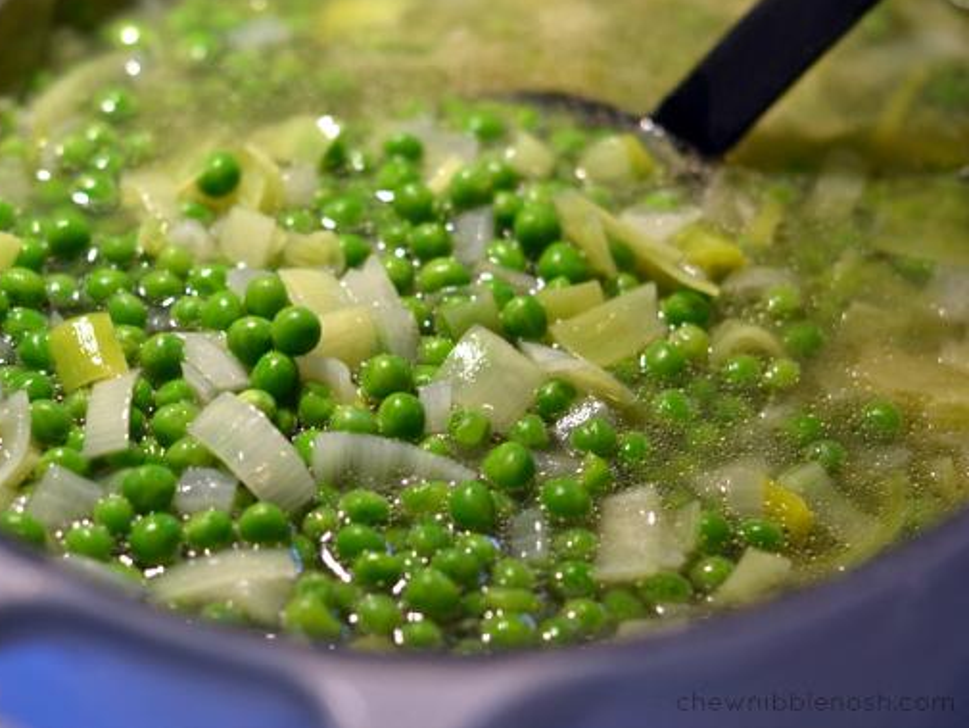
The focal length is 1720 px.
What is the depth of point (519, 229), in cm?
32.8
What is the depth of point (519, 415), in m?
0.294
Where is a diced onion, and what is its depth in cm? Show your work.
Pixel: (378, 461)
Edge pixels: (313, 454), (476, 475)
Span in the image = sqrt((476 - 313)^2 + (475 - 454)^2) = 164 px
True span ≈ 2.7 cm
Distance = focal length * true span / span in the image = 1720 * 2.7 / 164 = 28.3 cm
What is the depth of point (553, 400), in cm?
29.5
